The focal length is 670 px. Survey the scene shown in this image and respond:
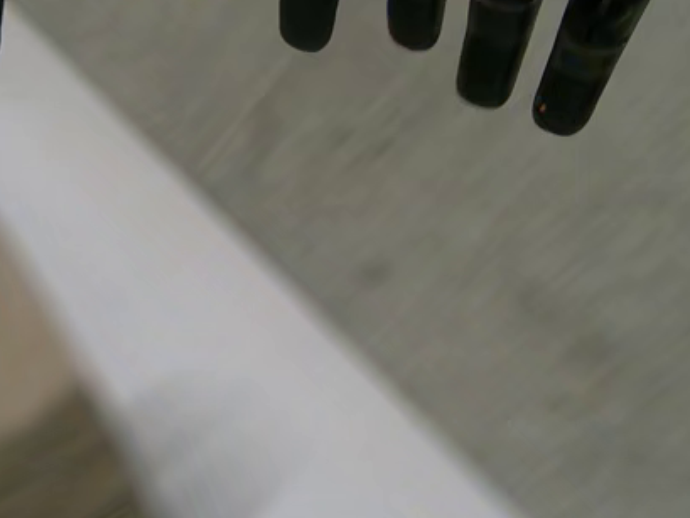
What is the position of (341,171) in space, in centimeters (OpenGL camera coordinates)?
(-0.4, 8.5, -65.1)

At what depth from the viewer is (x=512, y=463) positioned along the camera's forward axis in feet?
2.092

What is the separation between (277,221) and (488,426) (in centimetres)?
28.6

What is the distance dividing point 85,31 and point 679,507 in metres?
0.754

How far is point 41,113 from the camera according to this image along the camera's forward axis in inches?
24.12

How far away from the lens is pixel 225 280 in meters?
0.601

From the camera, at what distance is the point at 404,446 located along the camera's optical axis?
596 millimetres

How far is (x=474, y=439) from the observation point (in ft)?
2.115

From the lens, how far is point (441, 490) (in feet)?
1.922

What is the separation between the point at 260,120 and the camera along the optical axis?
669mm

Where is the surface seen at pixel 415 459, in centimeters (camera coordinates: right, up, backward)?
(6.2, -17.8, -59.3)

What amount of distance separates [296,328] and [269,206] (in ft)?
0.440

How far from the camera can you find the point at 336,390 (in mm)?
589

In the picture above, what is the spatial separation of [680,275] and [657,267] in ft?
0.063

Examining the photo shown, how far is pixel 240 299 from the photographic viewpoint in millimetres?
593

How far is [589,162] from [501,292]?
0.135 m

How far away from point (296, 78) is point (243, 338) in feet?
0.869

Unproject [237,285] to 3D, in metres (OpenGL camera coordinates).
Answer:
(-0.100, -0.025, -0.608)
